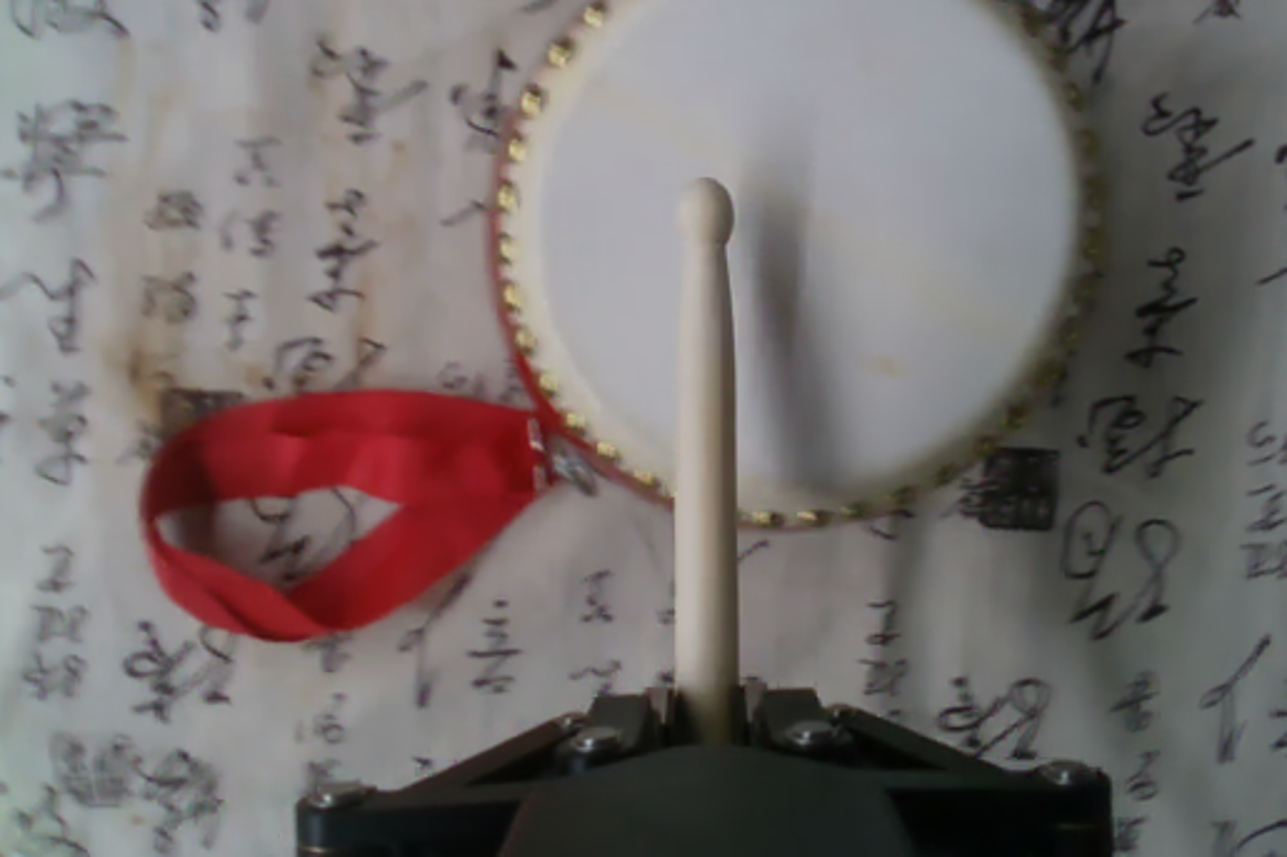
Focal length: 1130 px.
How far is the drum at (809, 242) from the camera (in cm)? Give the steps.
True span ≈ 16.3 cm
Opposite edges: (493, 242), (1098, 242)
Apparent span = 1098 − 493 = 605 px
Depth = focal length × true span / apparent span = 1130 × 16.3 / 605 = 30.4 cm
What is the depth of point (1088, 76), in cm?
40.5
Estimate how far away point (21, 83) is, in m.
0.40
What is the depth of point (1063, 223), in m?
0.30
